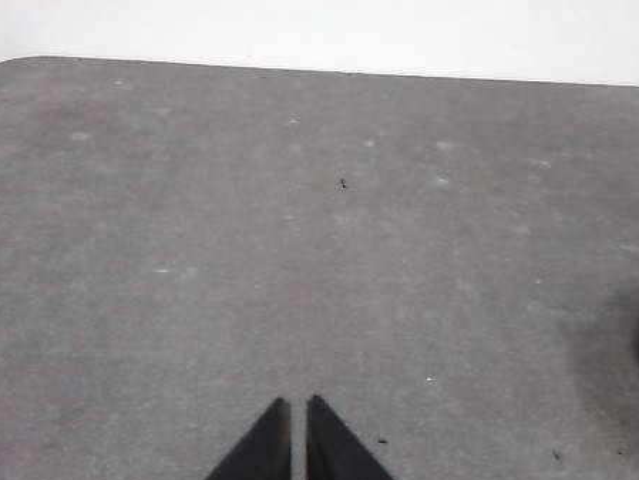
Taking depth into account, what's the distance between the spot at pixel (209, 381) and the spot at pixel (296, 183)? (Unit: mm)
approximately 210 mm
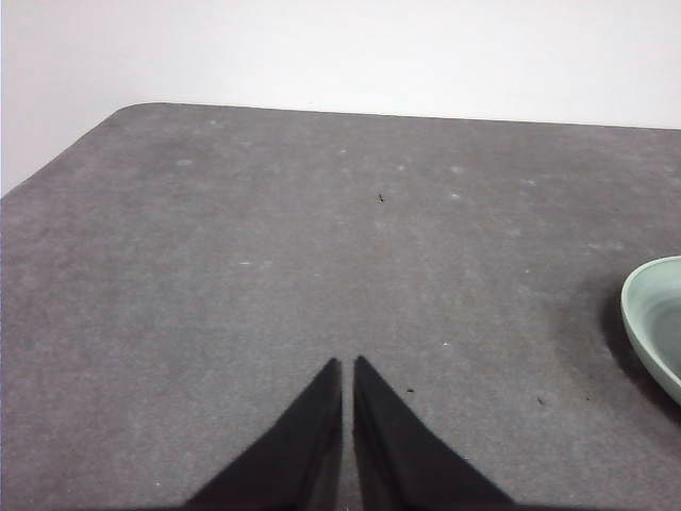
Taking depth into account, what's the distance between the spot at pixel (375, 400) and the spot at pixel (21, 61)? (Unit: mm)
approximately 750 mm
